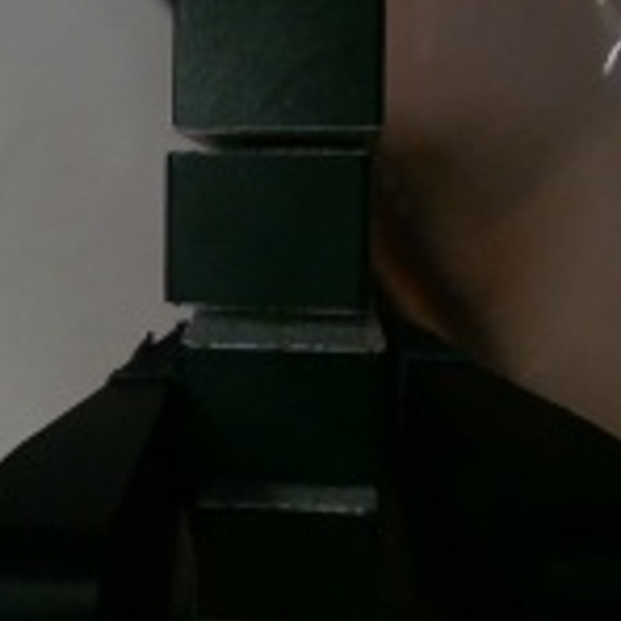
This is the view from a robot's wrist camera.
How far off is pixel (x=581, y=115) from whoever took this picture? Report lengths in millimeters. 190 mm
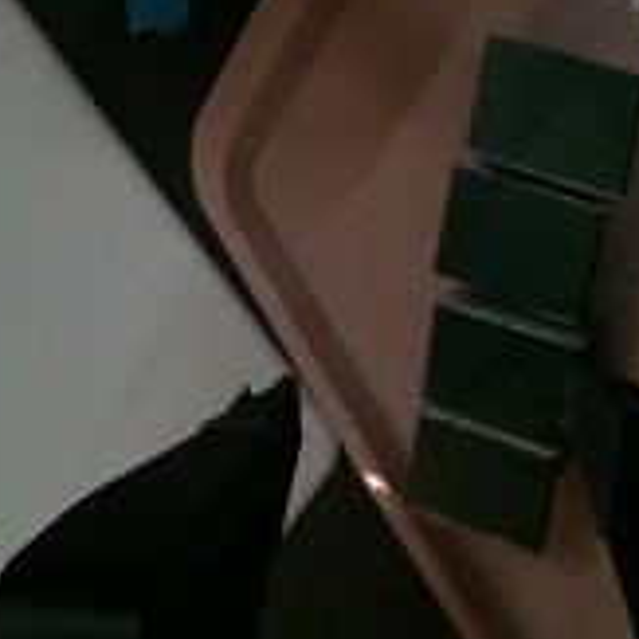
How far off is the dark green sushi roll at (x=515, y=292) from whoever took this picture? Report lengths in millimeters. 150 mm
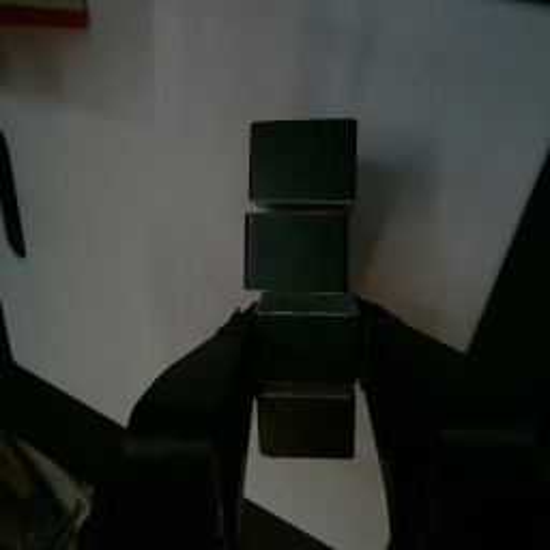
How far off is pixel (x=409, y=312) from whoever took this picture? Report lengths in millimeters. 183 mm
